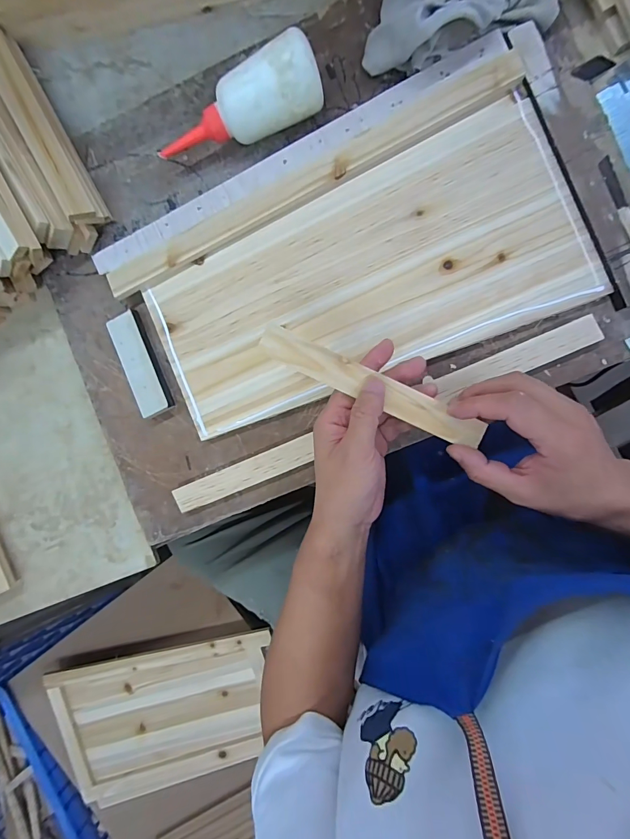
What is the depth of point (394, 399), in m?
0.31
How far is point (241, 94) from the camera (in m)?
0.34
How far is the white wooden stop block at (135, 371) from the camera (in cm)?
40.2
